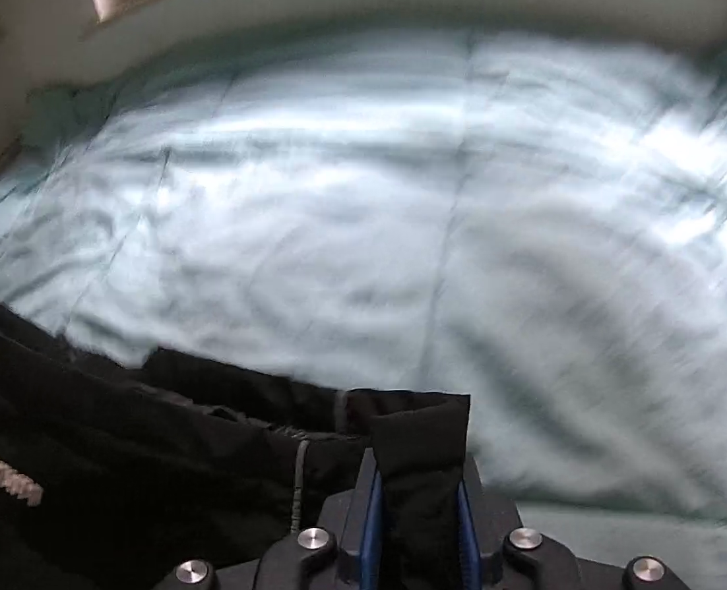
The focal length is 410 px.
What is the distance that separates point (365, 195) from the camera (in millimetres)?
380

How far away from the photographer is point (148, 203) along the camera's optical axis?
445mm

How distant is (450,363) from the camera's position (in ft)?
0.866

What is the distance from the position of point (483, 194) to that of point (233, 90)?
0.452 metres

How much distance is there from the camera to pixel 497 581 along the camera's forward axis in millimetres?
61

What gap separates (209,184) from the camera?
1.437 feet

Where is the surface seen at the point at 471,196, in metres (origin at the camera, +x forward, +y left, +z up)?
(0.360, -0.097, 0.094)

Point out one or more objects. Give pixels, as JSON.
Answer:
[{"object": "black garment", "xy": [109, 464]}]

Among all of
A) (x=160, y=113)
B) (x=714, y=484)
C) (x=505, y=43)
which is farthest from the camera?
(x=160, y=113)

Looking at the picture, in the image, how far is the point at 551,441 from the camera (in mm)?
219

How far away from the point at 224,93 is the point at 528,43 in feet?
1.507

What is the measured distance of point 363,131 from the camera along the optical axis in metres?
0.445

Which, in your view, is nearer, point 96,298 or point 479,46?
point 96,298

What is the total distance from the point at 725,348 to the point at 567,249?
0.158 meters

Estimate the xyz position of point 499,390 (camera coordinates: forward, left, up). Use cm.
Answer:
(24.6, -8.7, -6.1)

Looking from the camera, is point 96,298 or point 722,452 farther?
point 96,298

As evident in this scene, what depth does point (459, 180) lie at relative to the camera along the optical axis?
0.374 meters

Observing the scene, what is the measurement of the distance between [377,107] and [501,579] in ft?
1.664
